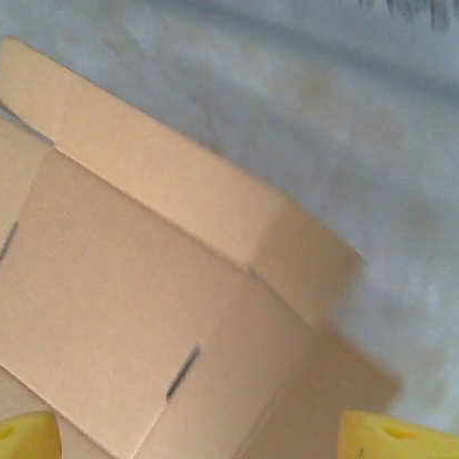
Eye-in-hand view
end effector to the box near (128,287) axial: 17.0 cm
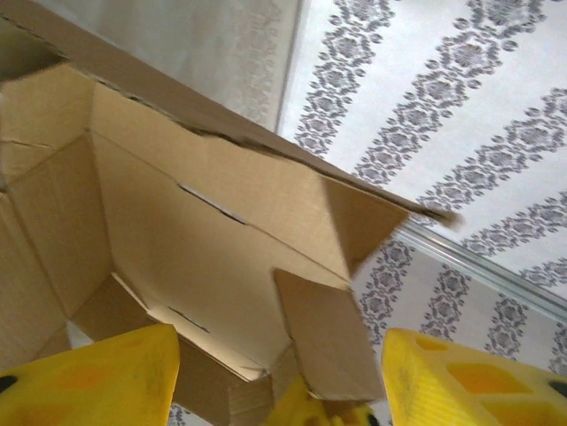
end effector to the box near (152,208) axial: 10.4 cm
